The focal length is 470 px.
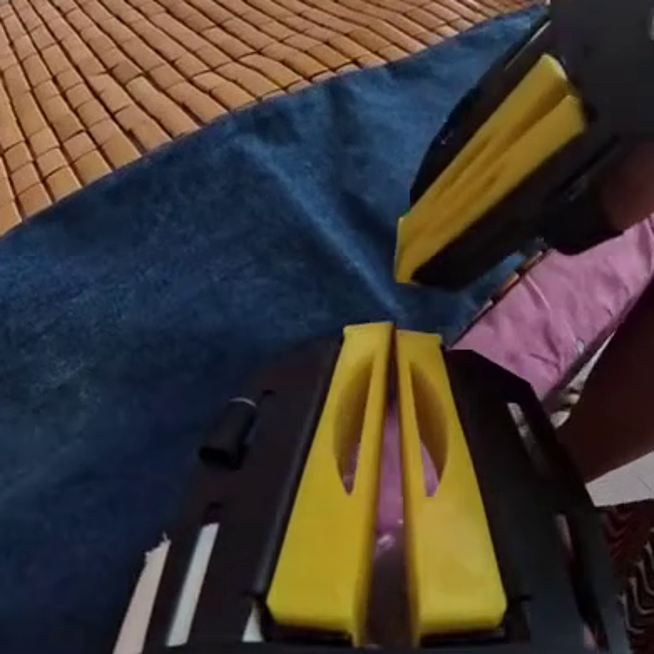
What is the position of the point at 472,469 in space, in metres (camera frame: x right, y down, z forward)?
(0.026, 0.026, 0.079)

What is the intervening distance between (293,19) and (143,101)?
0.632 feet

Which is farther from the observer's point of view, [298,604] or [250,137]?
[250,137]

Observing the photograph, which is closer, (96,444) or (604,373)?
(96,444)

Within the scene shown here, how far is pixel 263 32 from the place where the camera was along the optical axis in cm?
44.2

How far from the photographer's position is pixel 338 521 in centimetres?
7.4

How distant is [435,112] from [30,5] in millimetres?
650

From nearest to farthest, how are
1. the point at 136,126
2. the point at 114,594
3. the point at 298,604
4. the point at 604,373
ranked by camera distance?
the point at 298,604, the point at 114,594, the point at 136,126, the point at 604,373

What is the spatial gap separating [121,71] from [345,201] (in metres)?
0.307

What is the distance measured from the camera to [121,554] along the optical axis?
203mm

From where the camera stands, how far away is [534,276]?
0.282 m

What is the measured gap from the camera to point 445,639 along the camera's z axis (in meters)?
0.059

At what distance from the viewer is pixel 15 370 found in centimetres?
24.1

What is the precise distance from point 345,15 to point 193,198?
31.3 centimetres

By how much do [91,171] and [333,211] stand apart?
20.2 centimetres

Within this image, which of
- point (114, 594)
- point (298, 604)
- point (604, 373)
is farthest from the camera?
point (604, 373)

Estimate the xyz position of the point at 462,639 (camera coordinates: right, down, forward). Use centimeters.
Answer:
(1.8, 4.6, 5.8)

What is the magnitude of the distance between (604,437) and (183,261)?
526 millimetres

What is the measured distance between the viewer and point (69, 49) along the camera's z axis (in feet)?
1.468

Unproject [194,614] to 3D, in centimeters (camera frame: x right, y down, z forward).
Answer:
(-2.1, 4.2, 6.2)

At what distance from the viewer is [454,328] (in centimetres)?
25.8

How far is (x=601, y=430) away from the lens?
20.29 inches

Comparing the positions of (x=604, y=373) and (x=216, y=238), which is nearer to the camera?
(x=216, y=238)
